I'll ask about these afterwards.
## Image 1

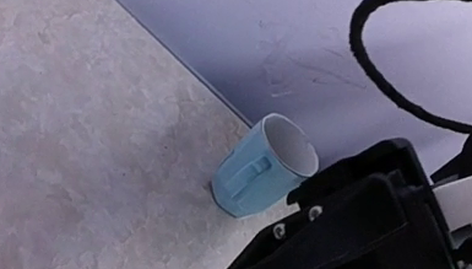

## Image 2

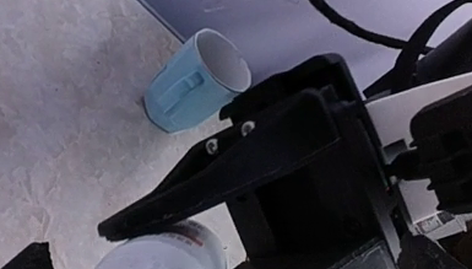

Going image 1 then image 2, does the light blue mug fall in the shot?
No.
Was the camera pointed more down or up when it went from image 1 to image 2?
Down.
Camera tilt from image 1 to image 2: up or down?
Down.
